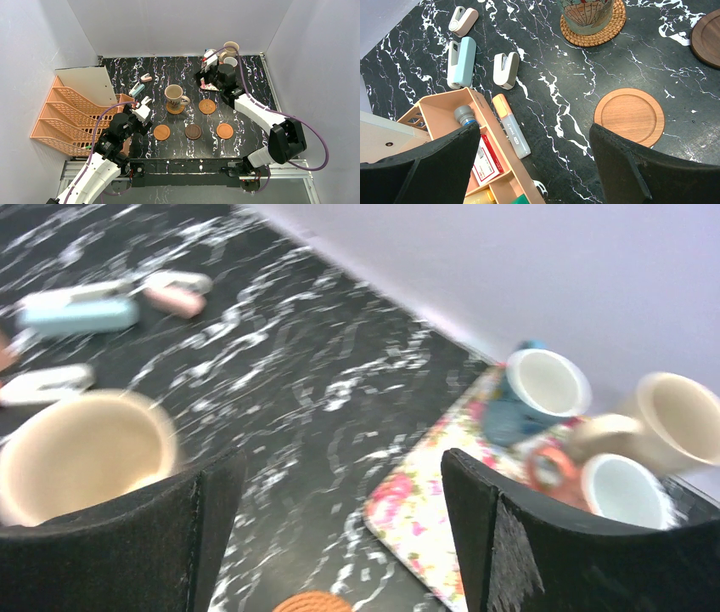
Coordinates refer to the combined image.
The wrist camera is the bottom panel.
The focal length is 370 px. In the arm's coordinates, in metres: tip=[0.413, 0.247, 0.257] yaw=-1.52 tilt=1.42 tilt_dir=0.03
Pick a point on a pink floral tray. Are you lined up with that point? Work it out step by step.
Pink floral tray: at (424, 519)
Where the gripper would land if it went straight down: (312, 557)
Offset right in the picture ≈ 0.114 m
Offset up in the picture ≈ 0.039 m
Picture right, in the arm's axes = (cos(yaw), sin(yaw)) = (cos(-1.52), sin(-1.52)) = (0.051, -0.999)
Picture up, in the arm's axes = (-sin(yaw), cos(yaw)) = (0.999, 0.051)
Move = offset right × picture right + offset up × picture up = 0.114 × (0.051, -0.999) + 0.039 × (0.999, 0.051) = (0.045, -0.112) m
Goal = tip + move = (0.413, 0.247) + (0.045, -0.112) = (0.458, 0.135) m
Distance to move = √(0.045² + (-0.112)²) = 0.121 m
Lined up (within 0.02 m)? 0.121 ≥ 0.02, so no
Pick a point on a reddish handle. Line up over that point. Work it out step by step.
Reddish handle: at (546, 454)
Where the gripper would land if it went straight down: (312, 557)
Offset right in the picture ≈ 0.229 m
Offset up in the picture ≈ 0.090 m
Picture right, in the arm's axes = (cos(yaw), sin(yaw)) = (cos(-1.52), sin(-1.52)) = (0.051, -0.999)
Picture up, in the arm's axes = (-sin(yaw), cos(yaw)) = (0.999, 0.051)
Move = offset right × picture right + offset up × picture up = 0.229 × (0.051, -0.999) + 0.090 × (0.999, 0.051) = (0.102, -0.224) m
Goal = tip + move = (0.413, 0.247) + (0.102, -0.224) = (0.515, 0.023) m
Distance to move = √(0.102² + (-0.224)²) = 0.246 m
Lined up to begin with (within 0.02 m)? 0.246 ≥ 0.02, so no
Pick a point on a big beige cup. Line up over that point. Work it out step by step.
Big beige cup: at (679, 416)
Where the gripper would land if it went straight down: (312, 557)
Offset right in the picture ≈ 0.356 m
Offset up in the picture ≈ 0.119 m
Picture right, in the arm's axes = (cos(yaw), sin(yaw)) = (cos(-1.52), sin(-1.52)) = (0.051, -0.999)
Picture up, in the arm's axes = (-sin(yaw), cos(yaw)) = (0.999, 0.051)
Move = offset right × picture right + offset up × picture up = 0.356 × (0.051, -0.999) + 0.119 × (0.999, 0.051) = (0.137, -0.350) m
Goal = tip + move = (0.413, 0.247) + (0.137, -0.350) = (0.550, -0.103) m
Distance to move = √(0.137² + (-0.350)²) = 0.376 m
Lined up to begin with (within 0.02 m)? 0.376 ≥ 0.02, so no
